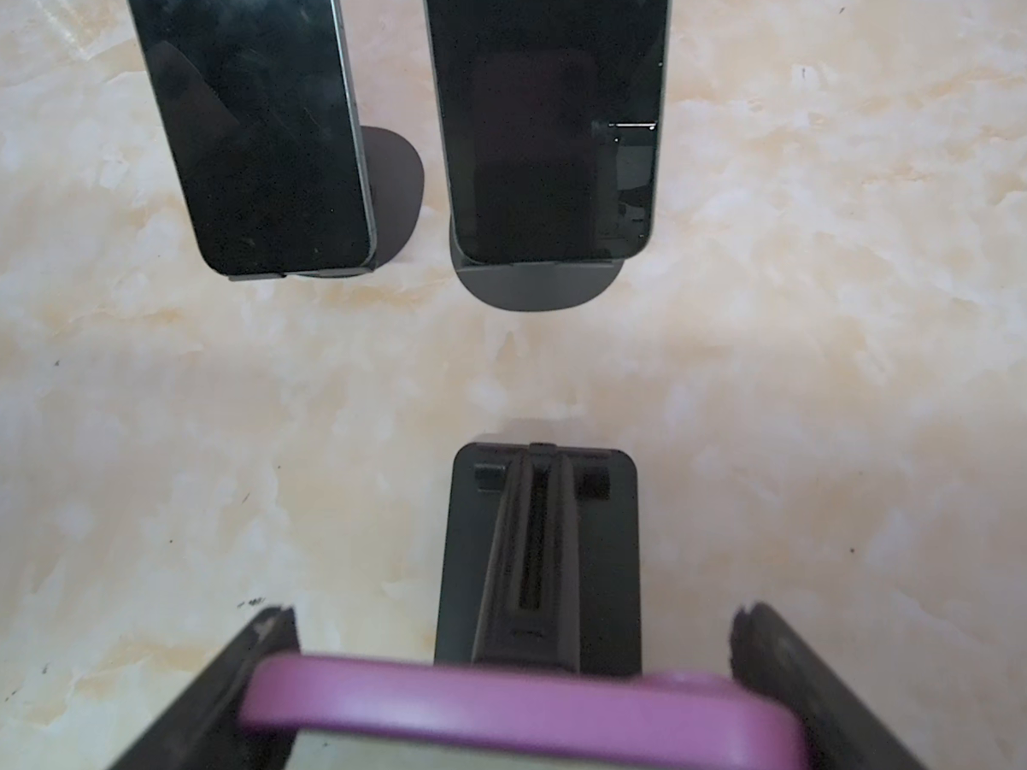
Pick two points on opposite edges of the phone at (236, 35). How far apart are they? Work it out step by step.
Actual size ~ 7.0 cm
Endpoints: (144, 51), (339, 19)
Size in the image = sqrt((339 - 144)**2 + (51 - 19)**2) = 198 px
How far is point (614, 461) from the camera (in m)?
0.216
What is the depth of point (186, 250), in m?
0.278
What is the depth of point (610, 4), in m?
0.162
